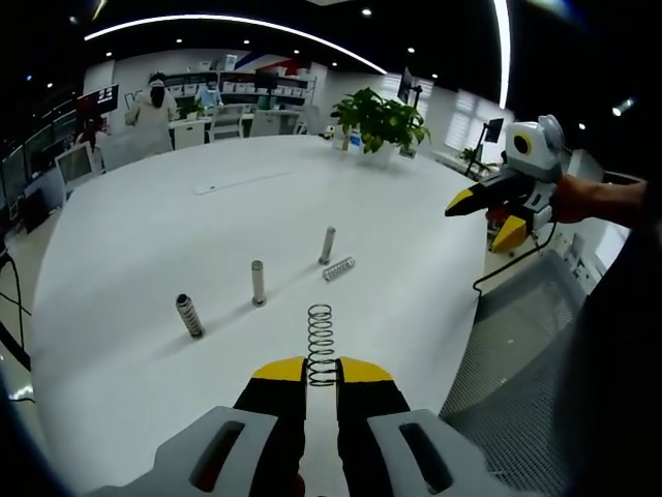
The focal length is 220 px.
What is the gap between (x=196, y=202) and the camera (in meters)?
0.40

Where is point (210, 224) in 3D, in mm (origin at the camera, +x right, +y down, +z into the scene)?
(-204, -61, 344)

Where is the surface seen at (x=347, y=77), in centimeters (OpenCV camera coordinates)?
(65.8, -571.6, 512.8)

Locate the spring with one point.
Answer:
(323, 331)

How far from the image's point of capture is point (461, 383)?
0.690 feet

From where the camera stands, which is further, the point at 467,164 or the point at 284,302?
the point at 467,164

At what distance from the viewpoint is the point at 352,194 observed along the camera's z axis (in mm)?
547

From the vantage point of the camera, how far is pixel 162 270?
24.3 cm

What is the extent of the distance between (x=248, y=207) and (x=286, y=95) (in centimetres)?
635.1

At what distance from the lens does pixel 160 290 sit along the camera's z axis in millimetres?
219

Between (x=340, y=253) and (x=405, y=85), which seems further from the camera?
(x=405, y=85)

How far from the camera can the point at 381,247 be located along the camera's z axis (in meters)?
0.37

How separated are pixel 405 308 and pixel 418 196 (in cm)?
51.4

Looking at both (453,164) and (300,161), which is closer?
(300,161)

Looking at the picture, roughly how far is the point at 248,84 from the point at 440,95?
15.869 feet

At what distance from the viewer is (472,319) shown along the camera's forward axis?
0.27 m

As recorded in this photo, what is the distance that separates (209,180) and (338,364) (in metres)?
0.56

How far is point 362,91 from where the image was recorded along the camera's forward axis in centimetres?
71.4
